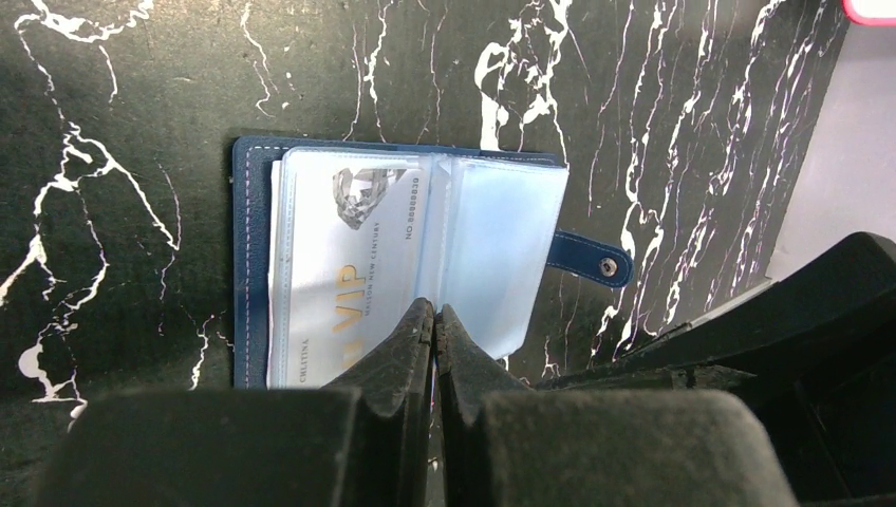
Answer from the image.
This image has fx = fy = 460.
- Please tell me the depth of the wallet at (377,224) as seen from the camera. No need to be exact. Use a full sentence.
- The estimated depth of the wallet at (377,224) from the camera is 0.18 metres.
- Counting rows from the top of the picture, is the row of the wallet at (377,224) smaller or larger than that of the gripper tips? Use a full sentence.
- The row number is smaller for the wallet at (377,224).
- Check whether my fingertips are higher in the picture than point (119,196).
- No.
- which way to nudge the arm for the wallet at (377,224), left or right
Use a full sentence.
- In this image, the wallet at (377,224) sits on the gripper's left.
